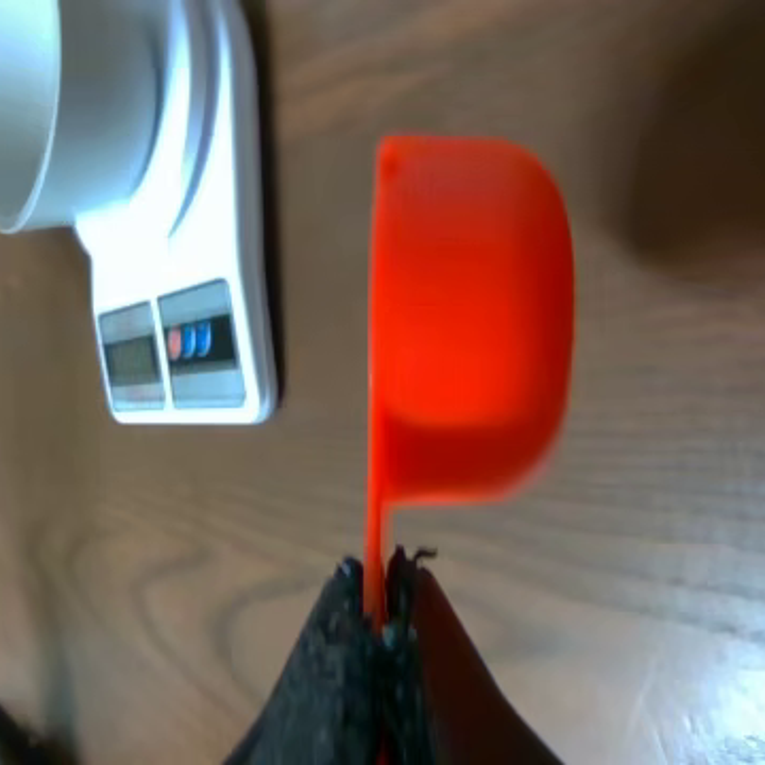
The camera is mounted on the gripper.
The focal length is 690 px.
The side offset from the fingertips to the scoop at column 474, row 268 works out to 17 mm right.
The forward offset of the scoop at column 474, row 268 from the gripper's fingertips along the approach axis is 26 mm.
To line up with the scale at column 171, row 241, the gripper must shift left.
The along-axis distance from the fingertips to the scale at column 171, row 241 works out to 246 mm.
